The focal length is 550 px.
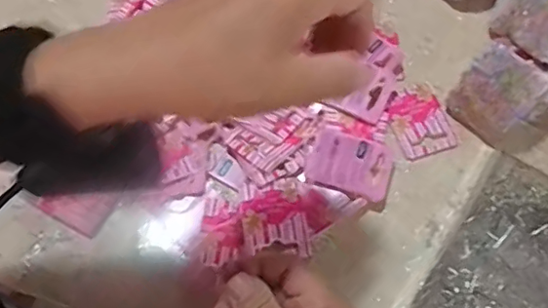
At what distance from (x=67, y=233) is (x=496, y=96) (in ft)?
1.090

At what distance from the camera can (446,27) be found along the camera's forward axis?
506 mm

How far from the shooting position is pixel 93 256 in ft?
1.313

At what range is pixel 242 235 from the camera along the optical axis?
39.4cm

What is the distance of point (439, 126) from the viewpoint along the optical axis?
1.442 feet

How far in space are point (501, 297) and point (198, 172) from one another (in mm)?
233

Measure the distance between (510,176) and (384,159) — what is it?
0.096 metres

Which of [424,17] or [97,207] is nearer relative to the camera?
[97,207]

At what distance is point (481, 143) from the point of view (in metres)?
0.432

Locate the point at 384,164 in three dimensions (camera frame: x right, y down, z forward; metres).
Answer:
(0.084, 0.008, 0.417)

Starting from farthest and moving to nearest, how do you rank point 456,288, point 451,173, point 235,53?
point 451,173, point 456,288, point 235,53

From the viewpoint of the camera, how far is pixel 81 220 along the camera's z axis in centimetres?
40.6

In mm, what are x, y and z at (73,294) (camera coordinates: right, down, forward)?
(-143, 101, 391)

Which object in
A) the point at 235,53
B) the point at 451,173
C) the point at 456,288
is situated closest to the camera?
the point at 235,53

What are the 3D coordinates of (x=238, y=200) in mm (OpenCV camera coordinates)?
(-26, 34, 405)

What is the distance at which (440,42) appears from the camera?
0.509 meters

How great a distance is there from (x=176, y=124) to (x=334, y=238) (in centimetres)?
14.8

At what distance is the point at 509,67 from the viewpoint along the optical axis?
396 mm

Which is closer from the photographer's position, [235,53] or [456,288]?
[235,53]

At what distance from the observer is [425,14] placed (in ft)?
1.670

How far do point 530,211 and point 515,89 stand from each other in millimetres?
91

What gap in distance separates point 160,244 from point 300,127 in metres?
0.137

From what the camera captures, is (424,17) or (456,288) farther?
(424,17)
